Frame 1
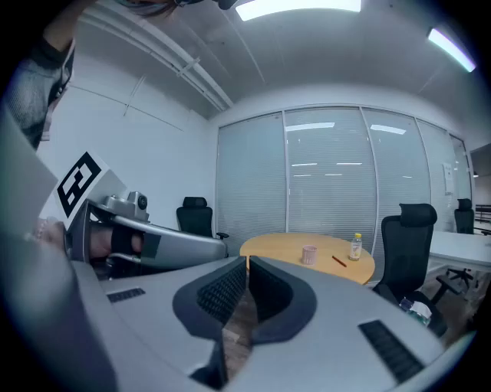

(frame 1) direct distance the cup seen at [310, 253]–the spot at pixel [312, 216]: 80 cm
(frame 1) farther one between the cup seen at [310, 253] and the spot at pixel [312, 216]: the spot at pixel [312, 216]
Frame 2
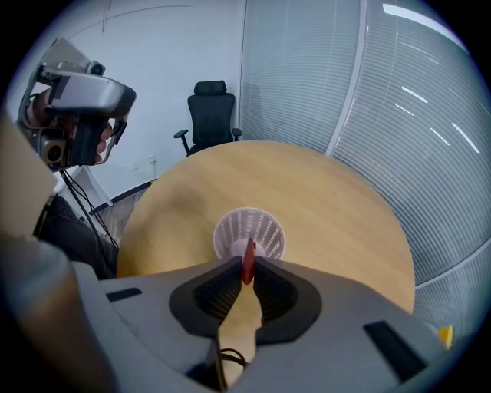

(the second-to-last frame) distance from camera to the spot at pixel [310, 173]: 126 cm
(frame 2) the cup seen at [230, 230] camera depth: 17 cm
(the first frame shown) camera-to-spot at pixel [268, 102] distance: 146 cm
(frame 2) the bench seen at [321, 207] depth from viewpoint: 30 cm
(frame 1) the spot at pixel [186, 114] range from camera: 147 cm
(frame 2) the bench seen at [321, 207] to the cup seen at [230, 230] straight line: 28 cm
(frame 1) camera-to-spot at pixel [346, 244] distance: 77 cm
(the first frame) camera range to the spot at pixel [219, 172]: 179 cm
